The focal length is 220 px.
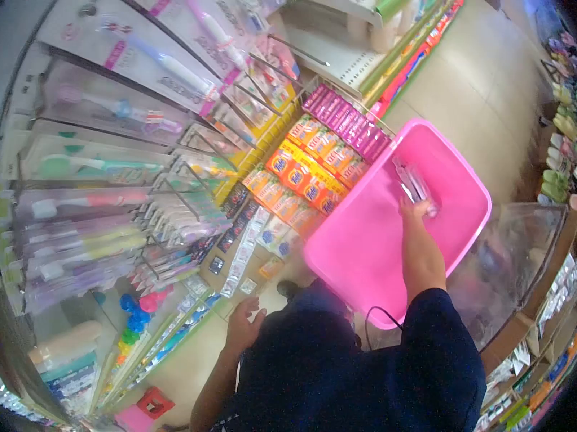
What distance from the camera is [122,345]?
0.634 m

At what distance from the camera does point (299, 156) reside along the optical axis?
2.292 ft

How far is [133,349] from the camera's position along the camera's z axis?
26.43 inches

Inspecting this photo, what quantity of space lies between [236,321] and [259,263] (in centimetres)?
37.8

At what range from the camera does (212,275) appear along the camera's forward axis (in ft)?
2.808

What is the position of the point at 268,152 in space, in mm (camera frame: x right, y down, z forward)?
(-70, -228, 775)

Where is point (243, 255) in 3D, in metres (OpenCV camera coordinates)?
(-0.170, 0.152, 0.829)

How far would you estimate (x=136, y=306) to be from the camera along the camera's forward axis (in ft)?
1.728

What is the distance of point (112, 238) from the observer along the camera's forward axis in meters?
0.230

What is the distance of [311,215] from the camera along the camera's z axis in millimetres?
750

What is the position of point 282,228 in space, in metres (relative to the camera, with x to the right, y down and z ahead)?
(-0.020, 0.045, 0.774)

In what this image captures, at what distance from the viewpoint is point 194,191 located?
20.20 inches

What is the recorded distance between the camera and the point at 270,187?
76.0 centimetres
